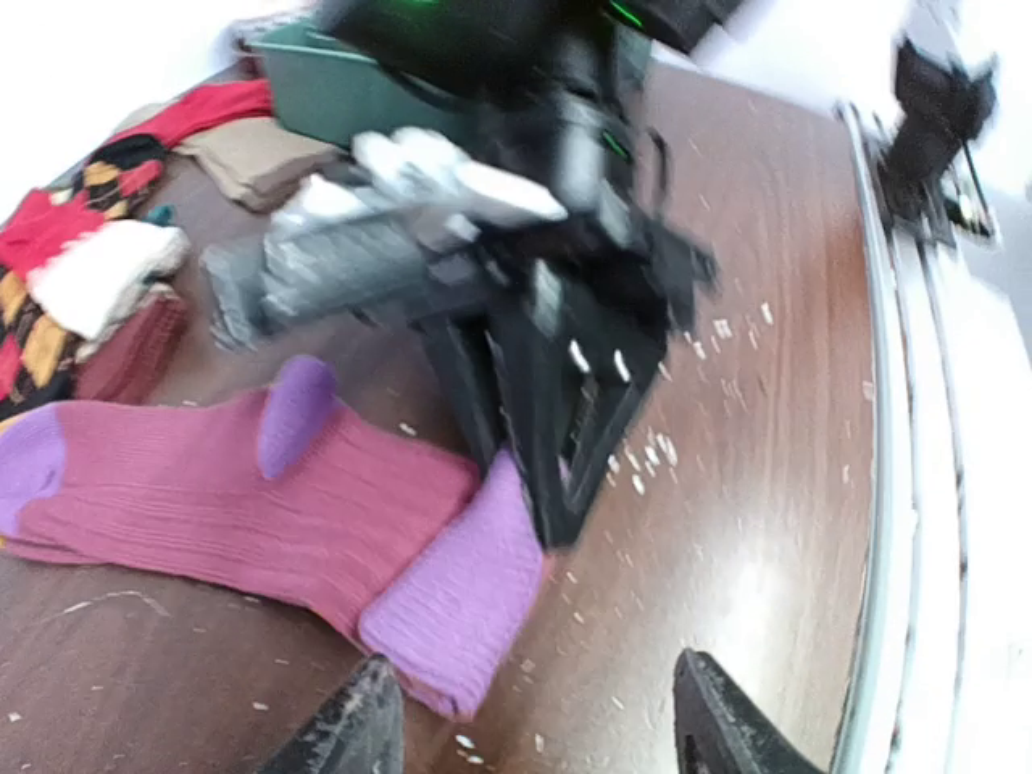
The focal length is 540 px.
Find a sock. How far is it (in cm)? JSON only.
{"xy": [449, 620], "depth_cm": 14.2}
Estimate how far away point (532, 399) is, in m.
0.16
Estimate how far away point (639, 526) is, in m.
0.20
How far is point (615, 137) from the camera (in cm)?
16.7
